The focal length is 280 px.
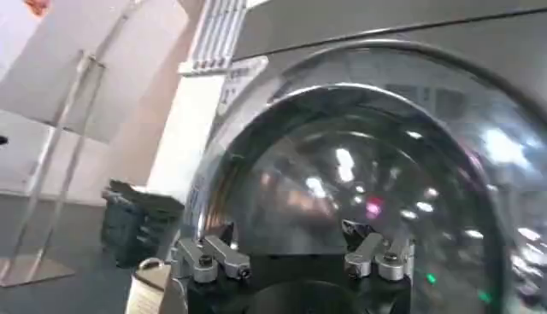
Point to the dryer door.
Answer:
[359, 188]

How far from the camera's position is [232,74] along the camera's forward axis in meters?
0.508

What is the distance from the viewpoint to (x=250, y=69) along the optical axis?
0.481m

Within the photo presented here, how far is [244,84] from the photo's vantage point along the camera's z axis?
480mm
